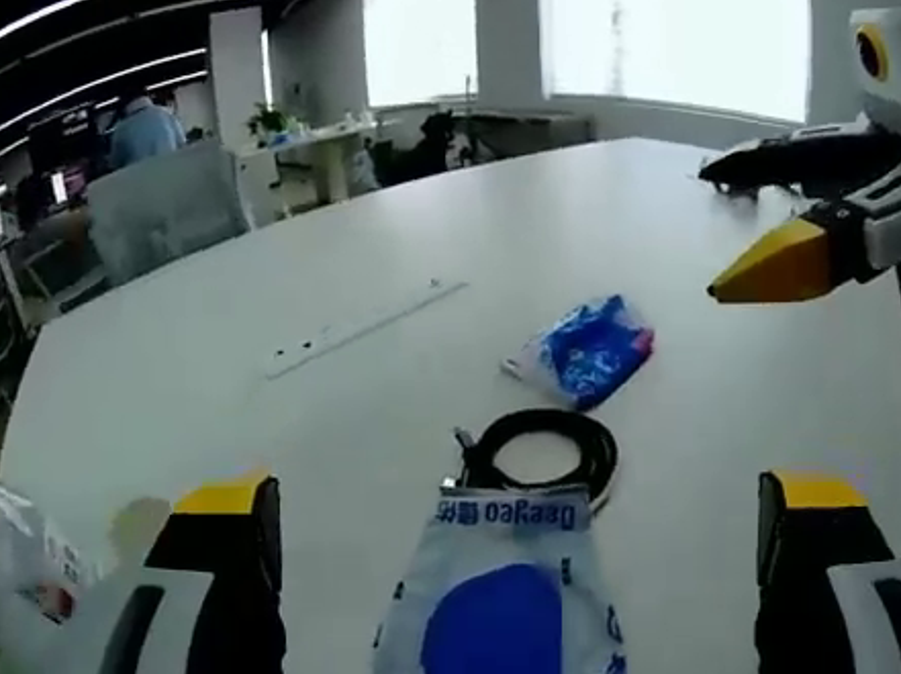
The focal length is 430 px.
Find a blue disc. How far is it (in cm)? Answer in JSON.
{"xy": [499, 666], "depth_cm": 16.5}
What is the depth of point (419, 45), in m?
3.34
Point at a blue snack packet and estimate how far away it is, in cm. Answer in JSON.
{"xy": [593, 350], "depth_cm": 41.0}
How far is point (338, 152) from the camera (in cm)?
349.7
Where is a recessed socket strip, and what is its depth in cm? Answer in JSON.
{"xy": [366, 323], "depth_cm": 49.8}
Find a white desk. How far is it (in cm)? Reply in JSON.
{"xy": [219, 389], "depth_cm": 38.7}
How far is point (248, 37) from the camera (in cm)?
401.5
